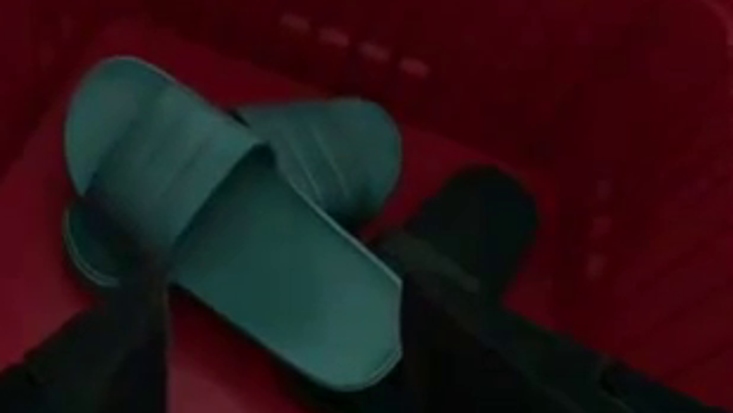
### Of the point at (29, 397) and the point at (648, 160), is the latter farther from the camera?
yes

### Of the point at (608, 373) and the point at (371, 3), is the latter farther from the camera?
yes

### Of the point at (60, 395) and the point at (444, 48), is the latter farther from the camera?
yes

### From the camera, how far is the point at (506, 361)? Measure in centimetres. No need to be exact. Reply in plain English.
It's 8 cm away.

### How long would a straight line from the point at (371, 3) to the point at (608, 373) be? Measure in centimetres. No need to be exact. Reply in plain English.
Approximately 36 cm.

### what's the real distance the point at (29, 397) to the point at (648, 160)
Measure in centimetres. No need to be exact. Reply in plain English.
Best guess: 35 cm.

